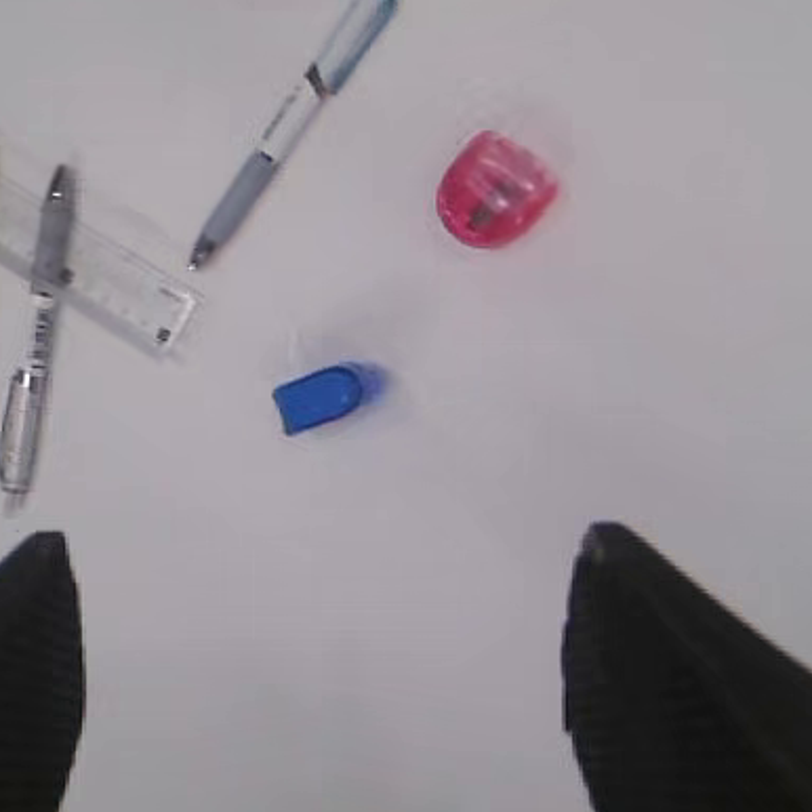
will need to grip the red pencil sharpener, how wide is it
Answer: 3.7 centimeters
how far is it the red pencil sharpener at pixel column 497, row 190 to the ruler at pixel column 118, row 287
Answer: 16.3 centimeters
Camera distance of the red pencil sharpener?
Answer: 38.0 centimeters
